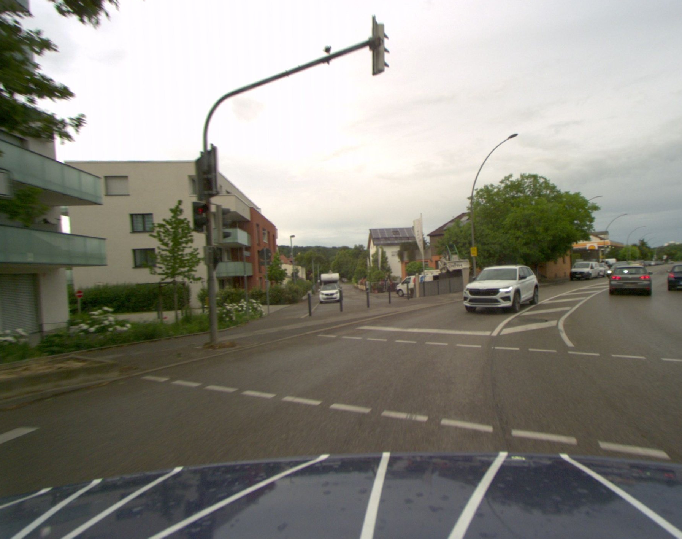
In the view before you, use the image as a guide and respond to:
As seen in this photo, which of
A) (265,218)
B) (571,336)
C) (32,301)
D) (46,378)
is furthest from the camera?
(265,218)

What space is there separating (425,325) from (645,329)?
5.84 meters

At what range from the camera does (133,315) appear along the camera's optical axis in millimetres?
24047

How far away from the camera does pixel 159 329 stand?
11.0m

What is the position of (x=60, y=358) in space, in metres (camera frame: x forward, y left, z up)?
(8.46, 6.01, -1.97)

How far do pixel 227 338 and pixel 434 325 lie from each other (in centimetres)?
593

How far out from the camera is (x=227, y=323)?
11966 mm

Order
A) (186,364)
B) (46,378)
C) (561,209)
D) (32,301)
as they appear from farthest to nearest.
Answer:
(561,209)
(32,301)
(186,364)
(46,378)

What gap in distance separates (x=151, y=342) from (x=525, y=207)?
3035 centimetres

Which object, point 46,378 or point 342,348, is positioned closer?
point 46,378

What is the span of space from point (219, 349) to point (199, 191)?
3414 mm

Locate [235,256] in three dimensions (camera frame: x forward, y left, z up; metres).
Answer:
(36.37, 10.08, 1.21)

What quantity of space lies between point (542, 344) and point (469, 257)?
20582 mm

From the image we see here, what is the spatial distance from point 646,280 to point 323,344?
1536 centimetres

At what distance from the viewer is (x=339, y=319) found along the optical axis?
12.1 m

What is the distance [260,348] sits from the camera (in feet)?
27.0

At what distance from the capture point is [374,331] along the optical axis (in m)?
9.72

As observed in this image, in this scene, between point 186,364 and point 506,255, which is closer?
point 186,364

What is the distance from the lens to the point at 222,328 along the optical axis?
38.3 feet

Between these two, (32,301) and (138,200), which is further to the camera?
(138,200)

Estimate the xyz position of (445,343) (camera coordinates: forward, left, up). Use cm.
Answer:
(781, -251, -173)

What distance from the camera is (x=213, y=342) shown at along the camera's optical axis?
365 inches

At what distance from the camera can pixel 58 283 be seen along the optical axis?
18032 millimetres
